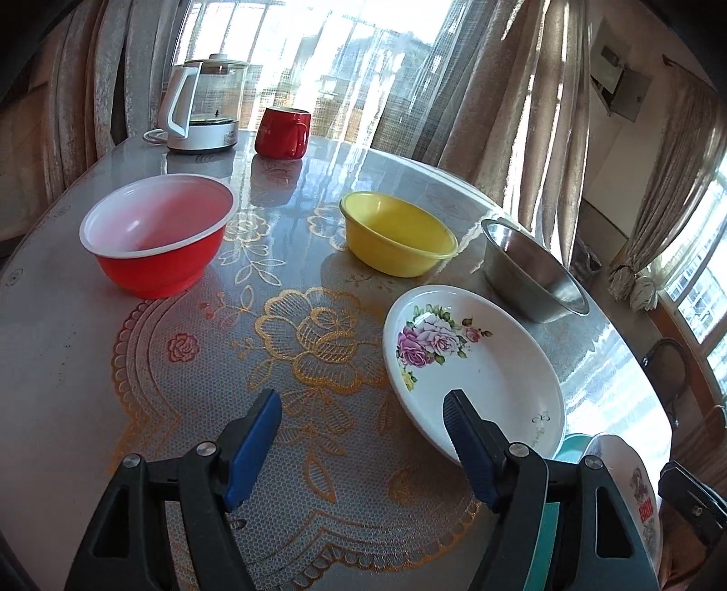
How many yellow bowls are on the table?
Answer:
One yellow bowl
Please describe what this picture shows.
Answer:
An open gripper is positioned over a table with a floral-patterned covering, on which stand several bowls, a white dish decorated with flowers, a red mug and a clear-sided kettle, with curtained windows behind.
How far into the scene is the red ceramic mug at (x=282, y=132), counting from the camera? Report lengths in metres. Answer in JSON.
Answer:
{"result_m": 0.347}
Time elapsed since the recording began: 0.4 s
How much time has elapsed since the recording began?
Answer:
0.4 seconds
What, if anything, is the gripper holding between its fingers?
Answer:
Nothing; it is empty
